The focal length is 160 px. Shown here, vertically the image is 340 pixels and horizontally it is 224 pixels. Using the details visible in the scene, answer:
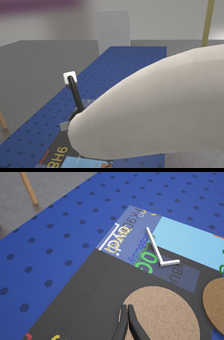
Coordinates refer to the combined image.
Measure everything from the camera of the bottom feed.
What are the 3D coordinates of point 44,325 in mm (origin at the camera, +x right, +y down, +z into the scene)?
(-88, 91, 210)

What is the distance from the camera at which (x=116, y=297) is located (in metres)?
0.234

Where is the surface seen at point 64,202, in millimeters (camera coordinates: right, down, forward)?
(-109, -121, 368)

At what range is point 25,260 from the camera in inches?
10.79

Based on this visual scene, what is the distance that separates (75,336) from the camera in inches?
7.99

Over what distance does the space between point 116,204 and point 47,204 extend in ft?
4.117

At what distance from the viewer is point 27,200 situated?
4.798ft

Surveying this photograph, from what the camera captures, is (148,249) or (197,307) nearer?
(197,307)

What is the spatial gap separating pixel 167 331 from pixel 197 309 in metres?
0.057

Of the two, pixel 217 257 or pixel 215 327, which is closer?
pixel 215 327

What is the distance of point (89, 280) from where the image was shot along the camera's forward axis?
249 mm

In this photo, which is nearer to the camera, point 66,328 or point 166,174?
point 66,328

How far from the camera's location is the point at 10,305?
228 mm

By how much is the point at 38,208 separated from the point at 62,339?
141.4cm

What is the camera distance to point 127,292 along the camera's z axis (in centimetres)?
23.8

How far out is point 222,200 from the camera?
38.0cm

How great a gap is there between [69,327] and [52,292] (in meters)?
0.060
